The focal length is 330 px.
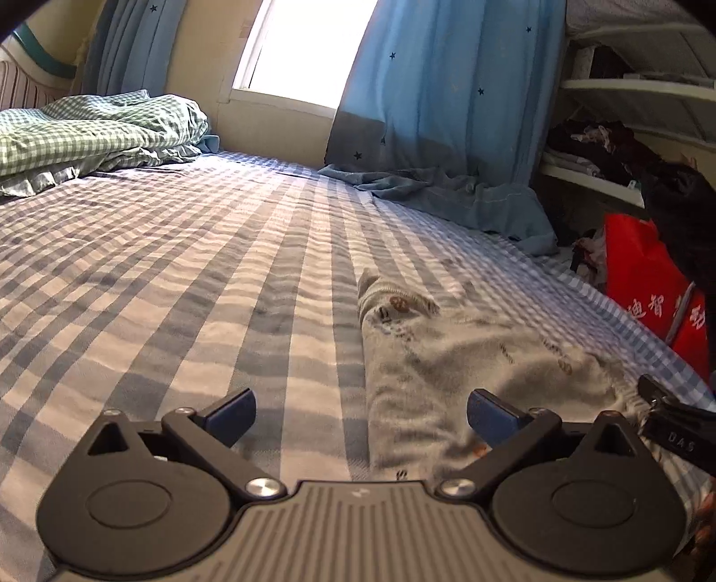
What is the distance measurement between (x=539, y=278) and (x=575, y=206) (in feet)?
3.676

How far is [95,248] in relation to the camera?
9.85 inches

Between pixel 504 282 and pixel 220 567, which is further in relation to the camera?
pixel 504 282

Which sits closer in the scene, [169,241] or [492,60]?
[169,241]

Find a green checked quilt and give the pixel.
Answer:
(99, 130)

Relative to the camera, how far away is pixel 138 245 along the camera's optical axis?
287 millimetres

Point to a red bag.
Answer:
[649,287]

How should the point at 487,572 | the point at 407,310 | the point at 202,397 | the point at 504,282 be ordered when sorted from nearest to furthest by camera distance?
the point at 487,572
the point at 202,397
the point at 407,310
the point at 504,282

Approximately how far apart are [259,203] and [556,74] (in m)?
1.507

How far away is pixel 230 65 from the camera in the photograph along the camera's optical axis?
1.051 m

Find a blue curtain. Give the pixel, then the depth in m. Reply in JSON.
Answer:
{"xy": [448, 112], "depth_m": 1.268}

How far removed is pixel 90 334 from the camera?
0.510 ft

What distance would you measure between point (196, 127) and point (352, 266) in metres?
0.809

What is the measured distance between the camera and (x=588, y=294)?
2.238 feet

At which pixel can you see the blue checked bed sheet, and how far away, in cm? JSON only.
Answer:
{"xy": [179, 278], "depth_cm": 25.7}

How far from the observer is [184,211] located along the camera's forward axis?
0.420 m

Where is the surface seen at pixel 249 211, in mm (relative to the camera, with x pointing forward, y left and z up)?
(491, 178, 156)

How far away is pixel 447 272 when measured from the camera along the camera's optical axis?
50.1 cm

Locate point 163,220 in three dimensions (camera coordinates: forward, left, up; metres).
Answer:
(0.367, 0.259, 0.117)

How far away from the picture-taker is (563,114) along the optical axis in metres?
1.231

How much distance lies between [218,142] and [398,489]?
1.370 m
